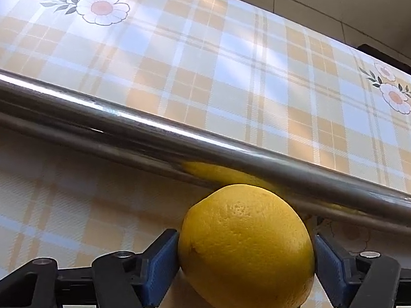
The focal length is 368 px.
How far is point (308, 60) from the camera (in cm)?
30.1
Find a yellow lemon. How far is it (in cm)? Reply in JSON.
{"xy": [246, 255], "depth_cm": 12.4}
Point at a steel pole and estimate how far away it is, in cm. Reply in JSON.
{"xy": [153, 124], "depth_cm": 17.0}
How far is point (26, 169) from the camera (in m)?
0.160
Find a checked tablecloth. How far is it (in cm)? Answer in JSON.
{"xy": [5, 212], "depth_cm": 14.5}
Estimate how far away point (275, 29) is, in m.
0.310
